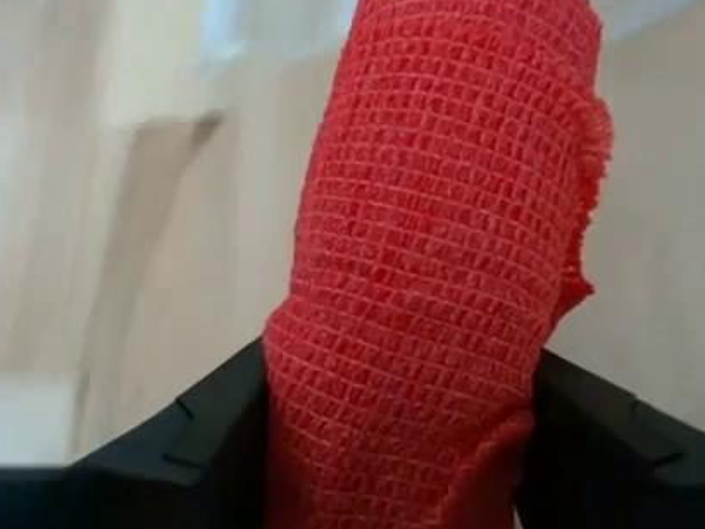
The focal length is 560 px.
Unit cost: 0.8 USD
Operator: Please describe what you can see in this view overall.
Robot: A red, crinkly woven wrap with a frayed right edge fills the middle of the view, between dark gripper fingers at the bottom. Behind it is a blurry, pale wood-like surface with a whitish area near the top.
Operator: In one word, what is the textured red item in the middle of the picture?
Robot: Bandage
Operator: Give the 3D distance separating the bandage at (450, 216) and the surface at (2, 118). (Unit: centimeters)
Robot: 15.3
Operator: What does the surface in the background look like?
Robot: It is a pale, light beige surface that looks like wood.
Operator: Pick the nearer of the bandage at (450, 216) and the surface at (45, 145).
Robot: bandage at (450, 216)
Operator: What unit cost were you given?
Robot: 0.8 USD
